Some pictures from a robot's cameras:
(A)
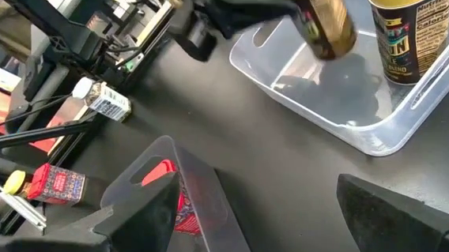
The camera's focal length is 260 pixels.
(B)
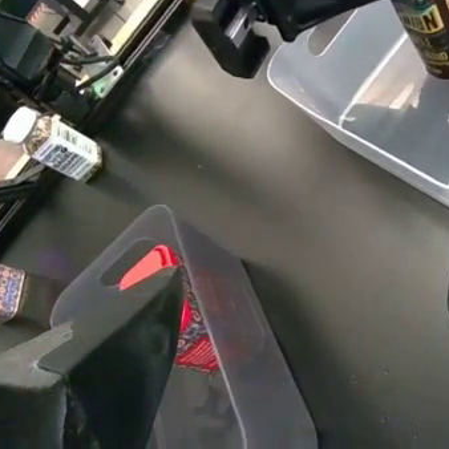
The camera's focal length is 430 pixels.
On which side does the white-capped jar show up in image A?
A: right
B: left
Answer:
B
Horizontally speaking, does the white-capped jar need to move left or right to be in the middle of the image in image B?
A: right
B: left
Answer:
A
